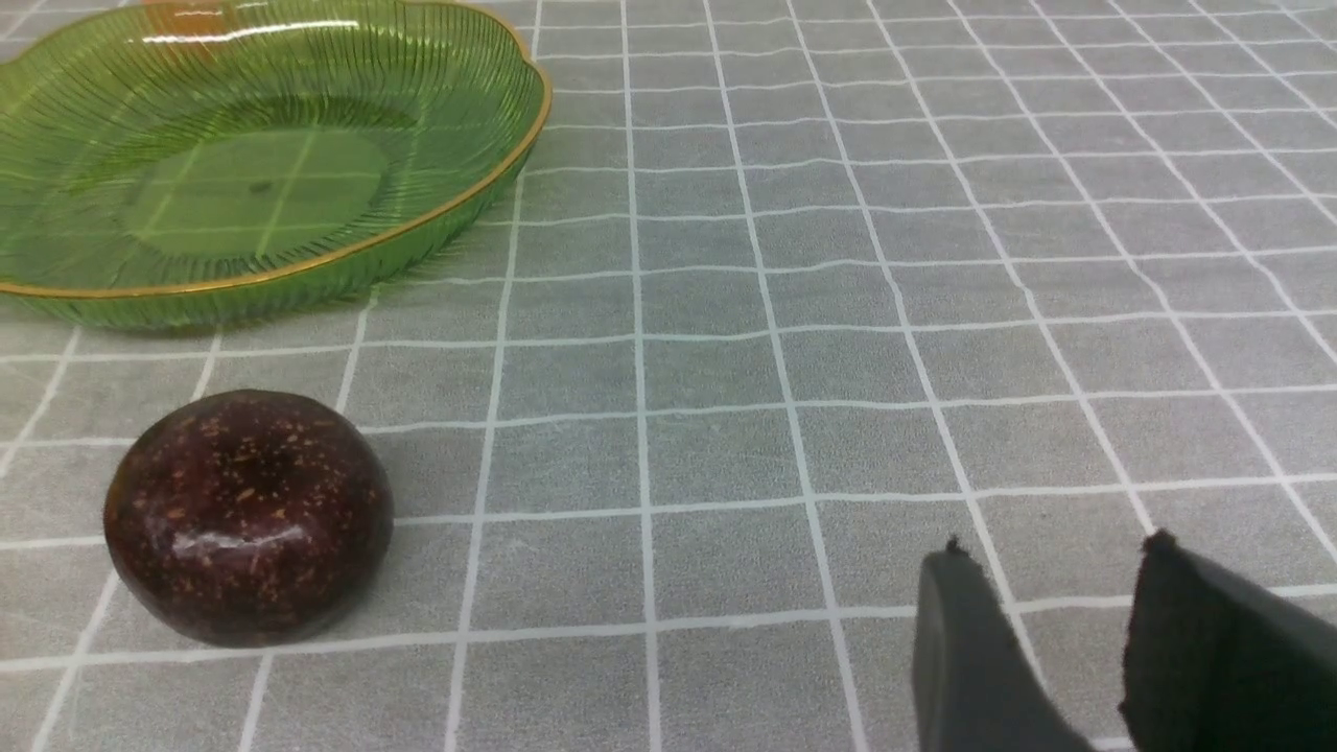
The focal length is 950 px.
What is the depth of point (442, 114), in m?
0.444
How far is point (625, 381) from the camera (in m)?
0.328
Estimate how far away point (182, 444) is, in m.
0.231
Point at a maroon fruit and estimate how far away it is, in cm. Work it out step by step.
Location: (245, 517)
Edge pixels: (175, 410), (322, 621)
Span in the image = √((322 − 175)² + (621 − 410)²) = 257 px
Physical span ≈ 6.5 cm
Depth = focal length × physical span ÷ span in the image = 950 × 6.5 ÷ 257 = 24.0 cm
